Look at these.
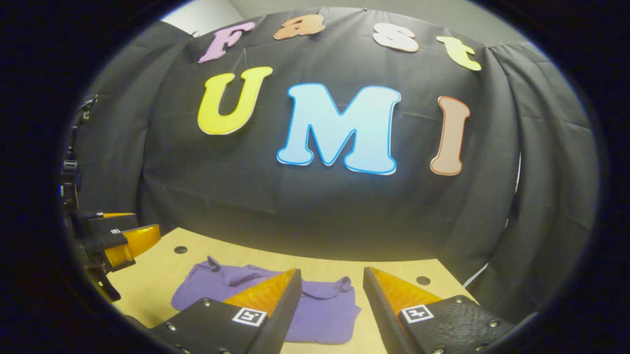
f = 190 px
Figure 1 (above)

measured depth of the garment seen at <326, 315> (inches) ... 11.6
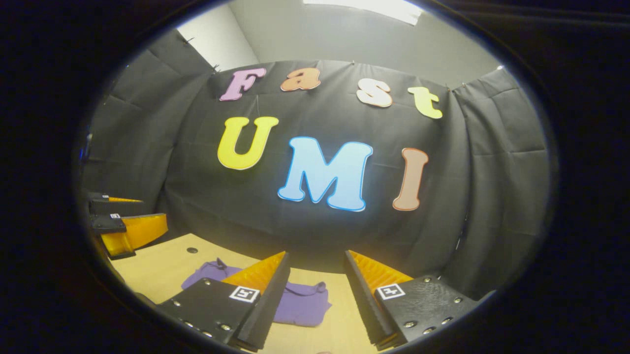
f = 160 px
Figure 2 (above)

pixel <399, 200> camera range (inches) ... 23.1
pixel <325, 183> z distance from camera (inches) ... 23.9
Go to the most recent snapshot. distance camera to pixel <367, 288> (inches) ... 2.9
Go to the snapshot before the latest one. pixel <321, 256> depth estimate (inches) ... 22.4
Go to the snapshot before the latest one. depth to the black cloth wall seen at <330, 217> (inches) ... 21.2
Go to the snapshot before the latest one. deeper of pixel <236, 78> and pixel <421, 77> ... pixel <236, 78>
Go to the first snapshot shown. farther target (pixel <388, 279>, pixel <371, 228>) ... pixel <371, 228>
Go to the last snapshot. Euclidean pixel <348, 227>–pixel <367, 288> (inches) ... 21.5
